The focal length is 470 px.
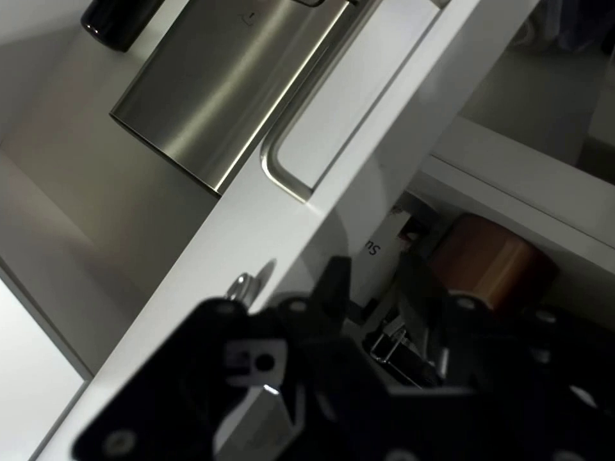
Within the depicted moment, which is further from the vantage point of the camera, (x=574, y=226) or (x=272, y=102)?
(x=272, y=102)

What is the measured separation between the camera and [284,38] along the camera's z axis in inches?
30.85

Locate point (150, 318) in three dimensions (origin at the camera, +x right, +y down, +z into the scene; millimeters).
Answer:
(-178, 100, 523)

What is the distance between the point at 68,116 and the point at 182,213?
496 millimetres

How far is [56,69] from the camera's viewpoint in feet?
4.226

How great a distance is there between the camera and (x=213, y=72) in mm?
813

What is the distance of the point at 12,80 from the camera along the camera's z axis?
4.019 ft

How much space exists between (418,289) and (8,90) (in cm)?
141.4

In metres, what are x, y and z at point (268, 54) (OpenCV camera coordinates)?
(-0.065, -0.294, 0.785)

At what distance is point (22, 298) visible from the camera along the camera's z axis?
1.962ft

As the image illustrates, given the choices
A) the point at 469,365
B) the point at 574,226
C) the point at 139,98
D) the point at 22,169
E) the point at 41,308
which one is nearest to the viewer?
the point at 469,365

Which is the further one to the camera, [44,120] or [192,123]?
[44,120]

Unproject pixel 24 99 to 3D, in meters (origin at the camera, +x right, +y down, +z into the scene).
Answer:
(-0.788, -0.365, 1.270)

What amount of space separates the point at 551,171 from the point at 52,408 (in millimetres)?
597

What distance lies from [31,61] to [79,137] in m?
0.289

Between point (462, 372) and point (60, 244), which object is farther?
point (60, 244)

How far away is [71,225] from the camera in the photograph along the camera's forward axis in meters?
1.055

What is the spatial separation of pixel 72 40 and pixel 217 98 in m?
0.792

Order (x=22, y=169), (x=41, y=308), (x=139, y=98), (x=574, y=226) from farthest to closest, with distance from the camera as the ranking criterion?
(x=22, y=169) → (x=139, y=98) → (x=41, y=308) → (x=574, y=226)

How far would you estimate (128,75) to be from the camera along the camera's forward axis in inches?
46.72

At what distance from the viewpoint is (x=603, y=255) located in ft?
1.332

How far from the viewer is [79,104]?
121.2 centimetres

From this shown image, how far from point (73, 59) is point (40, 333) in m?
0.986
